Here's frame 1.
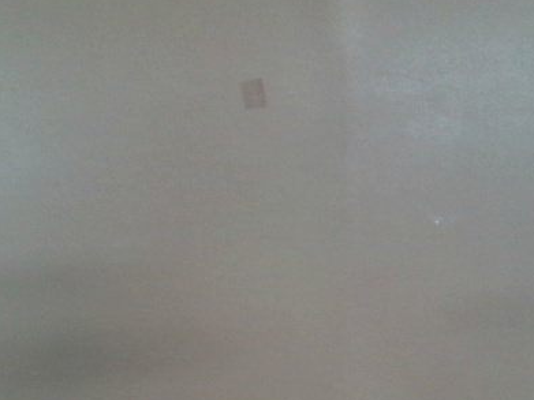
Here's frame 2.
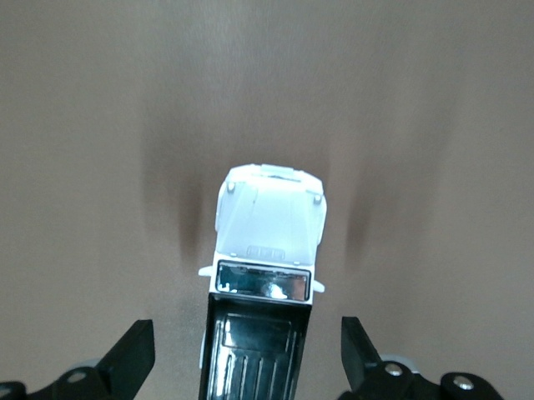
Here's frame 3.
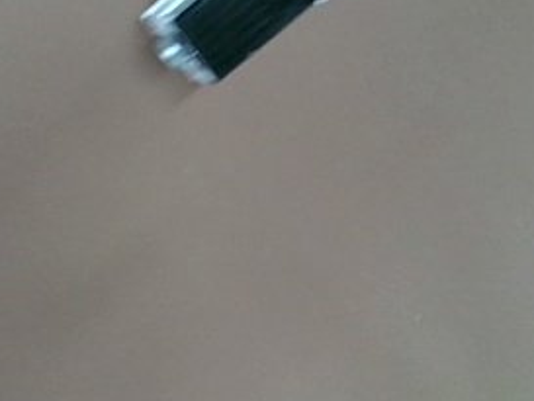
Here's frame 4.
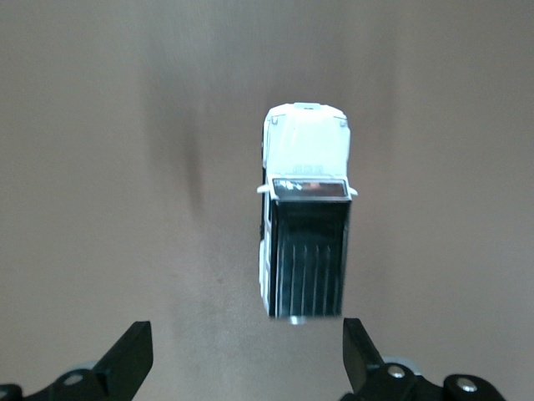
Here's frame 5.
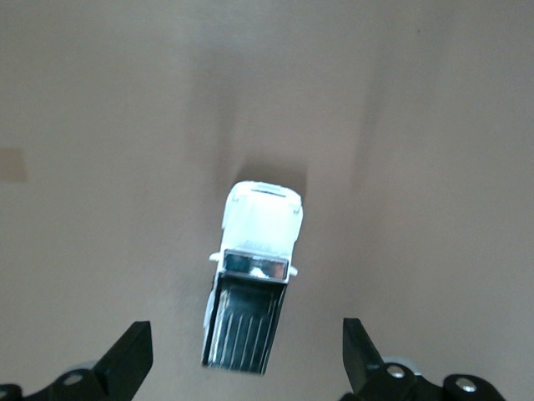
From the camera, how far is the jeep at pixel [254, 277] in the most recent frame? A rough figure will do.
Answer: The camera is 20 centimeters from the jeep at pixel [254, 277] in the most recent frame.
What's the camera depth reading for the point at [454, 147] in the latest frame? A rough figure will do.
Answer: Somewhere near 22 centimeters.
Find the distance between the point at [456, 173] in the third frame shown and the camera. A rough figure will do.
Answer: Its depth is about 52 centimeters.
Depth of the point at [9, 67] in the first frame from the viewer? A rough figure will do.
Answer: It's roughly 57 centimeters from the lens.
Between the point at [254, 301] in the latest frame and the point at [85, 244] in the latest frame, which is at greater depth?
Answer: The point at [85, 244] in the latest frame is further.
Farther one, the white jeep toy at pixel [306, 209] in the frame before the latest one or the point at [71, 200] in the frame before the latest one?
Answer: The point at [71, 200] in the frame before the latest one is farther.
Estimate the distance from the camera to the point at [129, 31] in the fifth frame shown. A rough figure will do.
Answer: Depth: 20 centimeters.
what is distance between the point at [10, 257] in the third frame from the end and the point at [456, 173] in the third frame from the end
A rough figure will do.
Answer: Close to 29 centimeters.
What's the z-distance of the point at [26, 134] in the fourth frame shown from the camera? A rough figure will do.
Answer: 20 centimeters from the camera.
